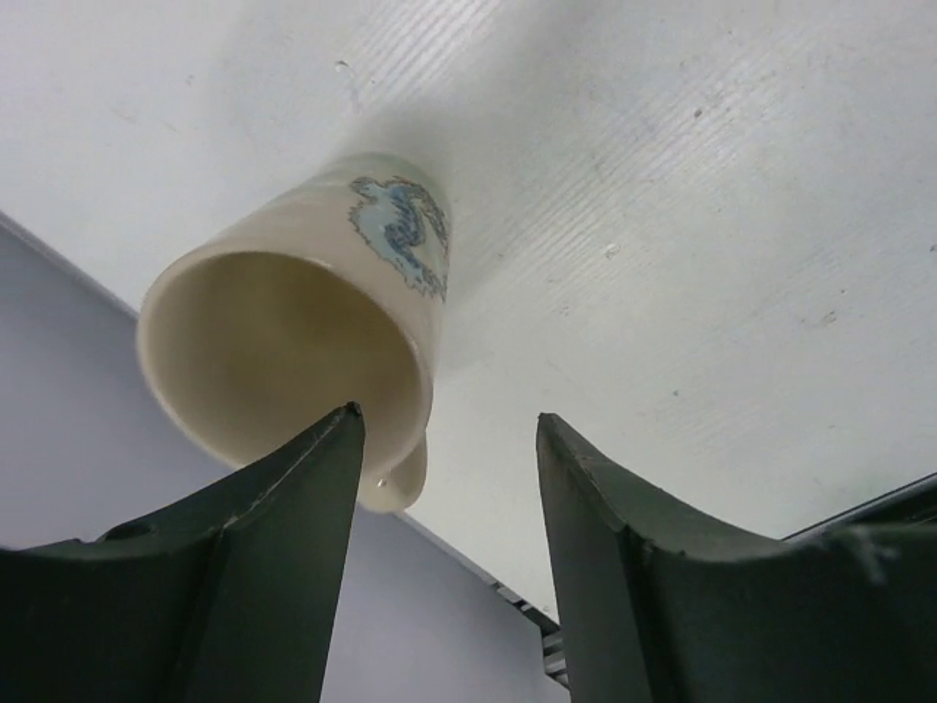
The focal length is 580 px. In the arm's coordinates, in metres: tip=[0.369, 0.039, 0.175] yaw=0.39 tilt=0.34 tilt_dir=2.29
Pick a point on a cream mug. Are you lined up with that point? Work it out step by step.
Cream mug: pixel (286, 353)
Spot straight below the gripper: (497, 218)
Gap right in the picture ≈ -0.076 m
Gap up in the picture ≈ -0.027 m
Picture right, in the arm's axes = (cos(yaw), sin(yaw)) = (cos(0.39), sin(0.39)) = (0.925, 0.380)
Picture up, in the arm's axes = (-sin(yaw), cos(yaw)) = (-0.380, 0.925)
Move = gap right × picture right + gap up × picture up = -0.076 × (0.925, 0.380) + (-0.027) × (-0.380, 0.925) = (-0.060, -0.054) m
New position = tip + move = (0.369, 0.039) + (-0.060, -0.054) = (0.309, -0.015) m
Length of the move = √((-0.060)² + (-0.054)²) = 0.081 m
Lined up (within 0.02 m)? 0.081 ≥ 0.02, so no
